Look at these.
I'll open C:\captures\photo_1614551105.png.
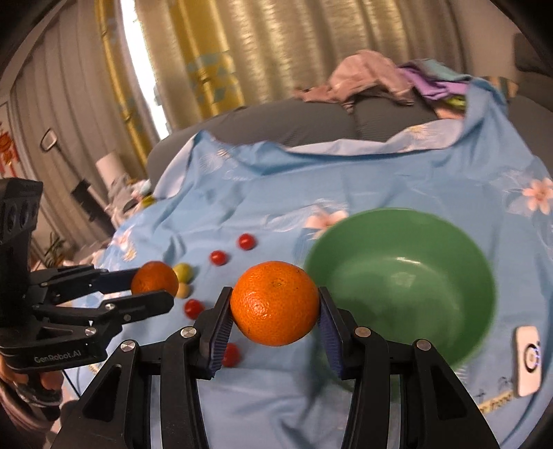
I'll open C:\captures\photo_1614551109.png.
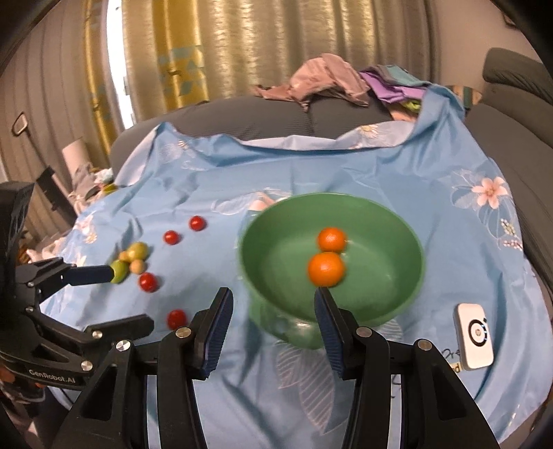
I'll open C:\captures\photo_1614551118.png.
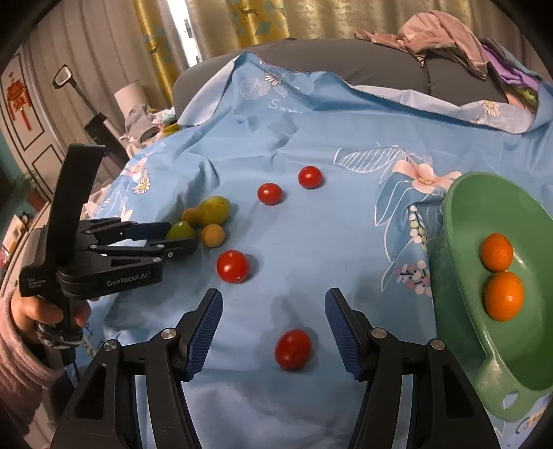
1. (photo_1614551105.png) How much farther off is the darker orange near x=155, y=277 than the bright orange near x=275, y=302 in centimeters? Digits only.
4.3
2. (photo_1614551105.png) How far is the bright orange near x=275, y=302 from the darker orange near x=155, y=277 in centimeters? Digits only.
9.5
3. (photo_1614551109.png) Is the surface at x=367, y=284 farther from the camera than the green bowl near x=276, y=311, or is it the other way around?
surface at x=367, y=284
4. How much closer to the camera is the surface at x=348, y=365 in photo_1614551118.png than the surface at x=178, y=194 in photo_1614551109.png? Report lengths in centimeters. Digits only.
37.1
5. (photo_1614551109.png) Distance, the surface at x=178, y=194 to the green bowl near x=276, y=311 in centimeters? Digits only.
39.1
